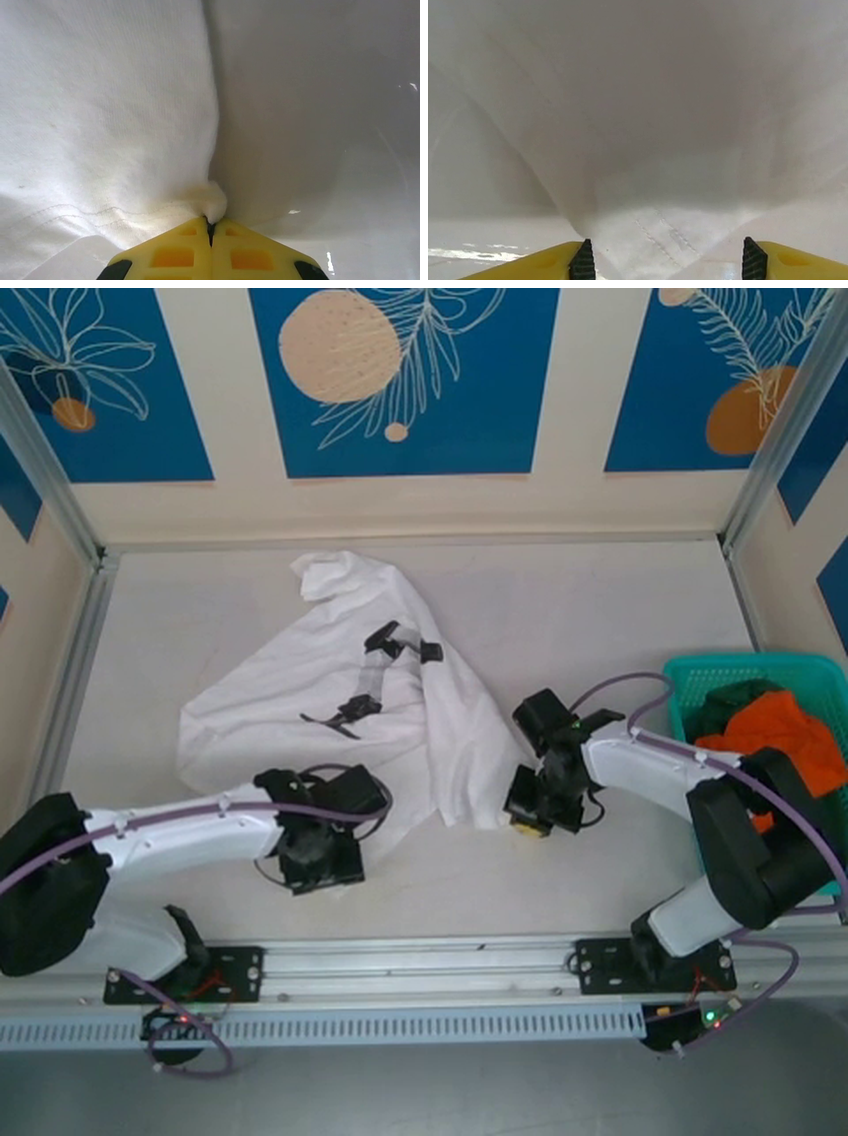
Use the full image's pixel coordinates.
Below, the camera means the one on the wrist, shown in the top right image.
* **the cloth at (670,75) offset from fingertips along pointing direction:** 1.6 cm
